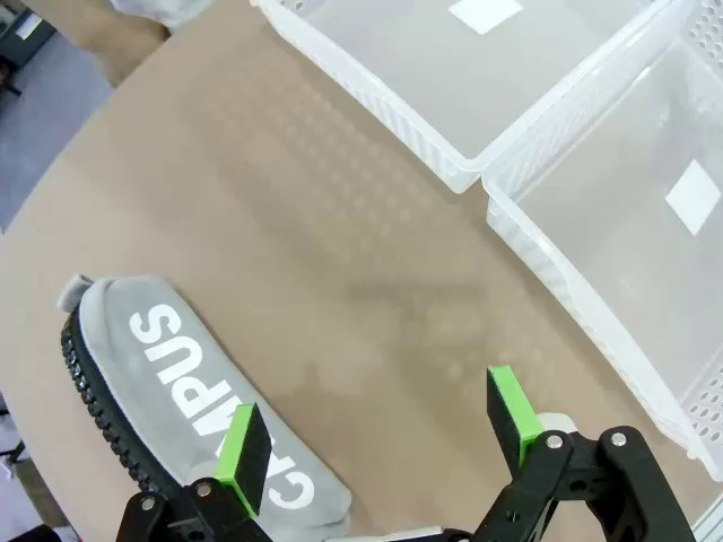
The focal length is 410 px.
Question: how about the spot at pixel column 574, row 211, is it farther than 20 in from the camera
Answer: Nope.

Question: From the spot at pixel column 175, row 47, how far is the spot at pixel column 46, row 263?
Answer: 20.6 cm.

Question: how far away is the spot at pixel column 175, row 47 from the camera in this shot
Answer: 28.2 cm.

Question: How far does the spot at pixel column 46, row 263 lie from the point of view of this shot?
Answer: 26.3 cm.

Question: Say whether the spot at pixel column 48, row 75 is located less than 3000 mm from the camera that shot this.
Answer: Yep.

